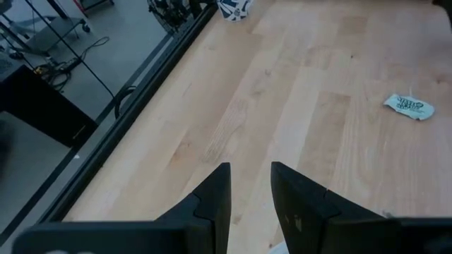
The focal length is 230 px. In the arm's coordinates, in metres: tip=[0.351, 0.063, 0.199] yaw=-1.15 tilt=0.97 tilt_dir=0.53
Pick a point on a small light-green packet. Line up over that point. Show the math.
Small light-green packet: at (408, 106)
Going straight down, the gripper lands at: (263, 240)
Offset right in the image ≈ 0.223 m
Offset up in the image ≈ 0.168 m
Image right, in the arm's axes = (cos(yaw), sin(yaw)) = (cos(-1.15), sin(-1.15)) = (0.408, -0.913)
Image up, in the arm's axes = (-sin(yaw), cos(yaw)) = (0.913, 0.408)
Move = offset right × image right + offset up × image up = 0.223 × (0.408, -0.913) + 0.168 × (0.913, 0.408) = (0.244, -0.135) m
New position = tip + move = (0.351, 0.063) + (0.244, -0.135) = (0.595, -0.072) m
Distance to move = √(0.244² + (-0.135)²) = 0.279 m
Lined up to begin with (within 0.02 m)? 0.279 ≥ 0.02, so no
